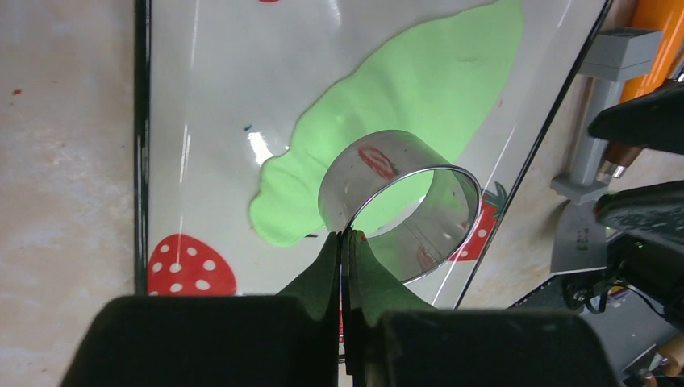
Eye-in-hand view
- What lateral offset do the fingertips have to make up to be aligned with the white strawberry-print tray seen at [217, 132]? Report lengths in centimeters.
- 7.0 centimetres to the left
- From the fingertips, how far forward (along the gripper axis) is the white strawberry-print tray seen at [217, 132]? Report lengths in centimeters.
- 6.3 centimetres
